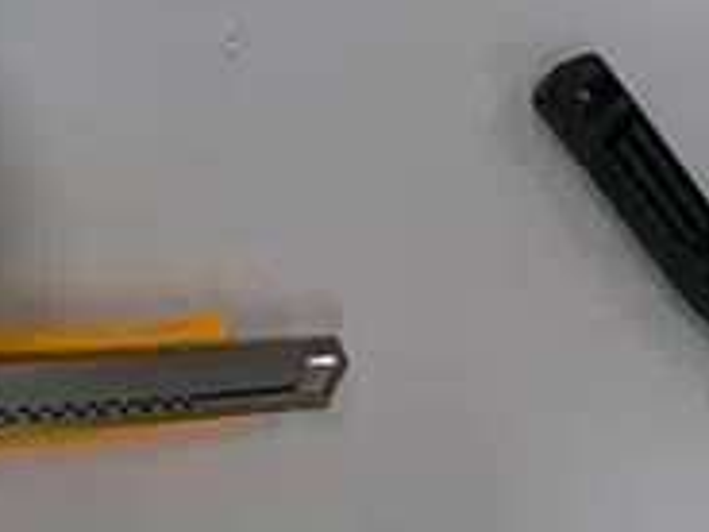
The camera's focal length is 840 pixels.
Along the camera's viewing axis, the spot at (236, 152) is 0.23 m out.
Along the camera's viewing axis, the spot at (314, 318) is 0.24 m out.
From where the picture was taken, the spot at (113, 117) is about 0.22 m away.
The straight-line distance between the spot at (233, 429) and the spot at (314, 318) is 0.04 m.
The distance separating the spot at (287, 213) and the spot at (383, 52) is roughly 0.05 m.
The camera's distance to the spot at (287, 213) comes out to 0.23 m.
